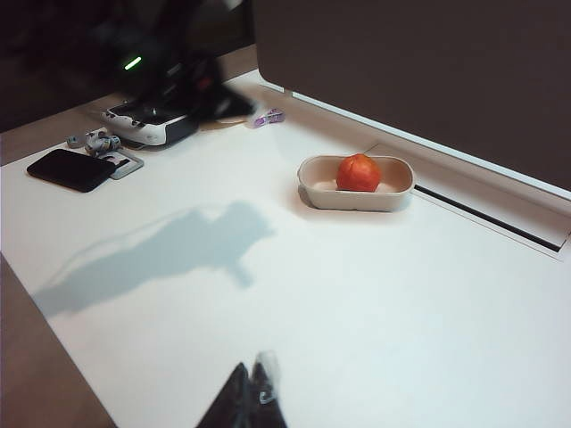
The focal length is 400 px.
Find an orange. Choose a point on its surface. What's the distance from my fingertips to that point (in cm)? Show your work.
Where the fingertips would meet: at (252, 370), depth ≈ 9.6 cm
Orange: at (358, 172), depth ≈ 65.4 cm
Forward = object depth − fingertip depth = 65.4 − 9.6 = 55.8 cm
Right of the fingertips ≈ 11.8 cm
Down from the fingertips ≈ -10.2 cm
Straight-line distance = √(forward² + right² + down²) = √(55.8² + 11.8² + (-10.2)²) = 57.9 cm
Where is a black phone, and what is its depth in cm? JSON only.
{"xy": [70, 168], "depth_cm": 78.7}
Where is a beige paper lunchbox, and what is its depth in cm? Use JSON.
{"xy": [311, 193], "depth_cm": 65.8}
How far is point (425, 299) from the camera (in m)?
0.532
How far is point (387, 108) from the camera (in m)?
0.826
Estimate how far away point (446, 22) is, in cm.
65.1
